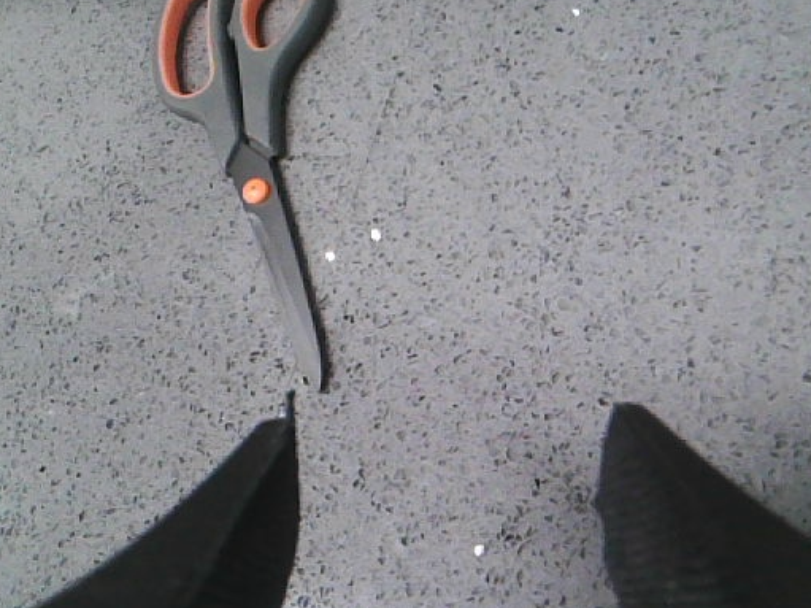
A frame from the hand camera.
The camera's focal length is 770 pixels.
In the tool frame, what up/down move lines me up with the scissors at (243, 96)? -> Up 23 millimetres
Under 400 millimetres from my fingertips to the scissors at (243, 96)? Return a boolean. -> True
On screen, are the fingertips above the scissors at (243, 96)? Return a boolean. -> False
